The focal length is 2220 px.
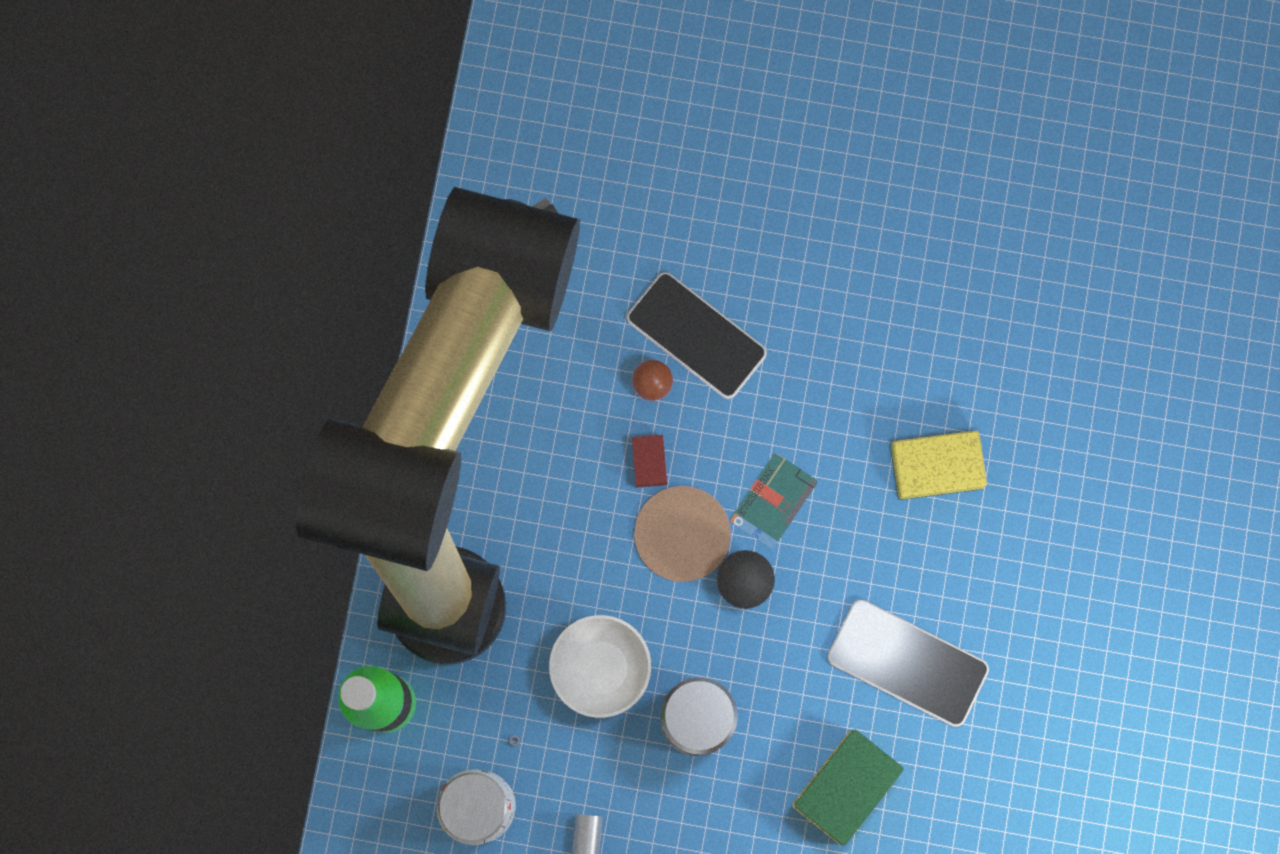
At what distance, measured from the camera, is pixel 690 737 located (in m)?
2.140

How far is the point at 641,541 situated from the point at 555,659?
0.497 feet

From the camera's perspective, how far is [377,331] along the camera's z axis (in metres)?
2.964

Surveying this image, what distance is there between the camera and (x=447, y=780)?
224.3 cm

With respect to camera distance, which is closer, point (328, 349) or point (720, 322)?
point (720, 322)

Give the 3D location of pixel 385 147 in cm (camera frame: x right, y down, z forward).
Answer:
(-34.5, -37.9, 300.5)

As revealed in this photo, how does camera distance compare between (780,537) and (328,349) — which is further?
(328,349)

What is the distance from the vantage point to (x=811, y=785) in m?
2.200

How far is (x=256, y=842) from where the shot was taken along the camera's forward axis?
2855 millimetres

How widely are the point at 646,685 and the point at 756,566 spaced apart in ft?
0.532

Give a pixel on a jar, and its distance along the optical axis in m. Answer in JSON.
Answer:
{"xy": [476, 807], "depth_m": 2.135}

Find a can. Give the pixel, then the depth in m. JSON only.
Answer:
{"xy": [698, 716], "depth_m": 2.143}

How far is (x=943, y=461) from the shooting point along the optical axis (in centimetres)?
226.4

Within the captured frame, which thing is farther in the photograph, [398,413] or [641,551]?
[641,551]

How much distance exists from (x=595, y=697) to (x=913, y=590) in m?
0.343

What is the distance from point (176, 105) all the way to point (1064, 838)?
61.70 inches

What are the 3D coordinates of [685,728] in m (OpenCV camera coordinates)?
(0.044, 0.291, 2.141)

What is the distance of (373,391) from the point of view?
2950 mm

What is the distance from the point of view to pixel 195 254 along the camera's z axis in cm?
298.2
